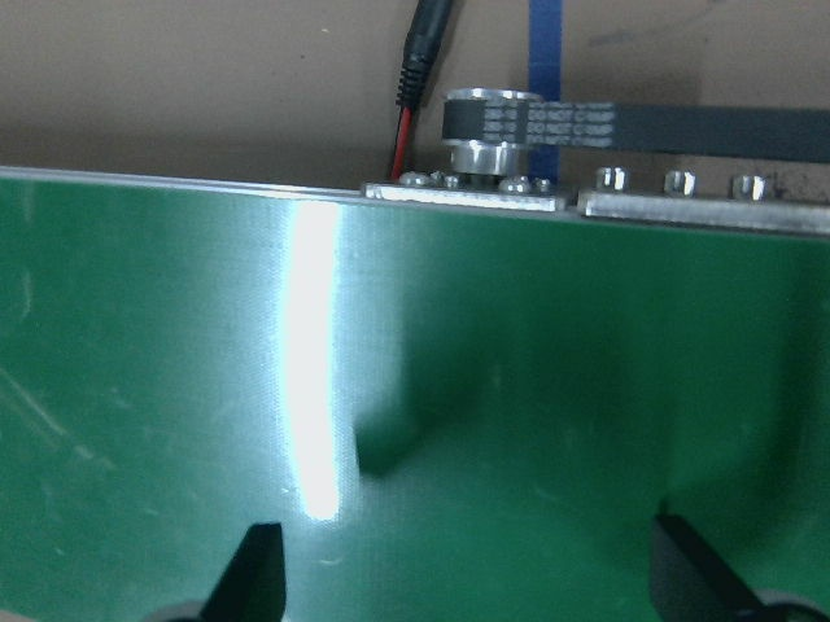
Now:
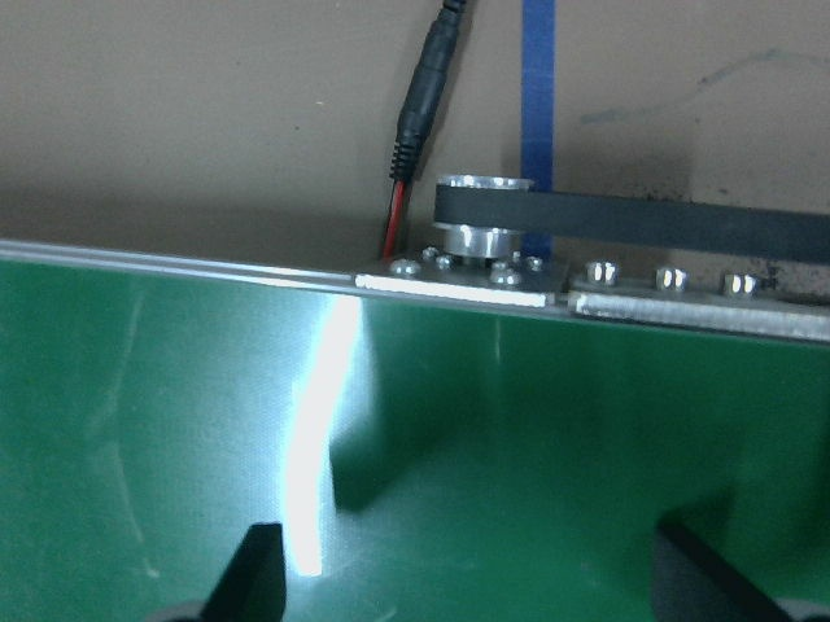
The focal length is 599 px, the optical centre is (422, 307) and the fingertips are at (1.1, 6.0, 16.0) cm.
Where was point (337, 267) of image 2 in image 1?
[346, 185]
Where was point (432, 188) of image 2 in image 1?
[439, 111]
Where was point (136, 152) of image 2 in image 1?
[138, 85]
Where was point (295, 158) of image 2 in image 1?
[300, 89]
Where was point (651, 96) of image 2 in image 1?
[661, 16]
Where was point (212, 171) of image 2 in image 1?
[215, 103]
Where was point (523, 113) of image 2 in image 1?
[531, 37]
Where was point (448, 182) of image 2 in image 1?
[457, 96]
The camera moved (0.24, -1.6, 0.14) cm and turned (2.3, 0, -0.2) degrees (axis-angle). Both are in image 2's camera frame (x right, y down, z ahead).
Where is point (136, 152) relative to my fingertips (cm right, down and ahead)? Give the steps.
Match in image 1: (138, 85)
Lens distortion: small
Without the rotation = (138, 85) rotated by (-2.3, 0, 0.2) degrees = (143, 111)
Shift in y = 111 - 152 = -41 px
Pixels from centre = 111 - 307 = -196 px
Depth = (focal length × move down - pixels from centre × move ahead) / shift = (599 × (-1.6) - (-196) × 0.14) / (-41) = (-958.4 - (-27.44)) / (-41) = -930.96 / (-41) = 22.7 cm
Right of the camera = (x - centre x) × depth / focal length = (136 - 422) × 22.7 / 599 = -10.8 cm
Down from the camera = (y - centre y) × depth / focal length = (152 - 307) × 22.7 / 599 = -5.9 cm
From the fingertips = (right, down, depth) - fingertips = (-10.8, -5.9, 22.7) - (1.1, 6.0, 16.0) = (-11.9, -11.9, 6.7) cm
Is that point where the fingertips would close? no
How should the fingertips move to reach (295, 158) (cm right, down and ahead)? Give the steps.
Match in image 1: (300, 89)
Lens distortion: small
Without the rotation = (300, 89) rotated by (-2.3, 0, 0.2) degrees = (302, 115)
Shift in y = 115 - 158 = -43 px
Pixels from centre = 115 - 307 = -192 px
Depth = (focal length × move down - pixels from centre × move ahead) / shift = (599 × (-1.6) - (-192) × 0.14) / (-43) = (-958.4 - (-26.88)) / (-43) = -931.52 / (-43) = 21.7 cm
Right of the camera = (x - centre x) × depth / focal length = (295 - 422) × 21.7 / 599 = -4.6 cm
Down from the camera = (y - centre y) × depth / focal length = (158 - 307) × 21.7 / 599 = -5.4 cm
From the fingertips = (right, down, depth) - fingertips = (-4.6, -5.4, 21.7) - (1.1, 6.0, 16.0) = (-5.7, -11.4, 5.7) cm
Is that point where the fingertips would close? no
